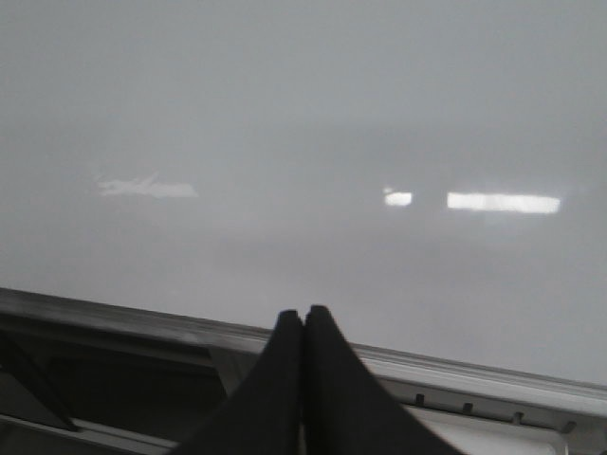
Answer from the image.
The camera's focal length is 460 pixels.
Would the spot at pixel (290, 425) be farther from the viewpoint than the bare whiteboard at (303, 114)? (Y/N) N
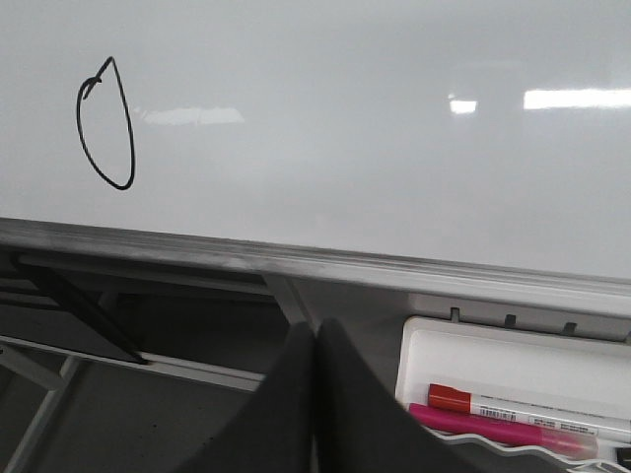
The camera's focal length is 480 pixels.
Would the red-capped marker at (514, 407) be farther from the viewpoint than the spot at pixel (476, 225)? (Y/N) Y
